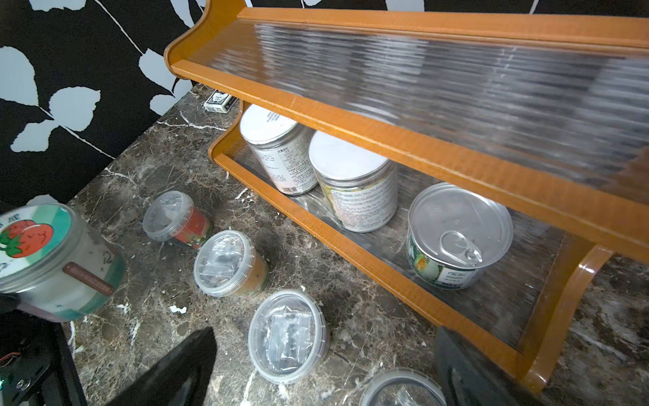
### Left or right: where is the pull-tab tin located at x=456, y=235 relative to the jaws?
Right

### What left/right and up/down correction puts the cup located at x=404, y=390 dead ahead of the jaws (cm)?
Right 5.7 cm, down 8.9 cm

### How far ahead along the tool axis is the pull-tab tin located at x=456, y=235 from the TCP (cm)?
About 9.2 cm

